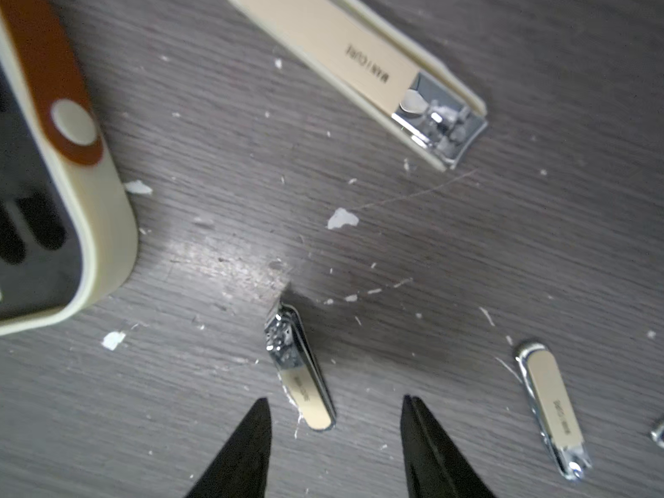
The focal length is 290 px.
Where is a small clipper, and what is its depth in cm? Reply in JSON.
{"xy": [298, 370], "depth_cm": 11.4}
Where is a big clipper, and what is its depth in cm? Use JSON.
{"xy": [365, 74], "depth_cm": 7.8}
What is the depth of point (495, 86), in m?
0.09
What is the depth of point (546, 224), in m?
0.10
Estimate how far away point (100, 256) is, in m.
0.09
